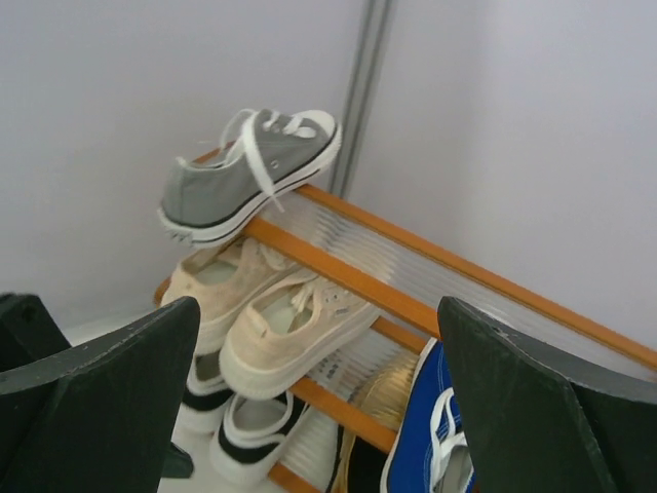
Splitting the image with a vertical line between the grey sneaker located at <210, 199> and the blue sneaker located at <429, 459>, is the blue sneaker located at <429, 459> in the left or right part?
right

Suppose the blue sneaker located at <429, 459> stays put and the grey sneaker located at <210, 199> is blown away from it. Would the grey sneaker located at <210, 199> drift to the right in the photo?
no

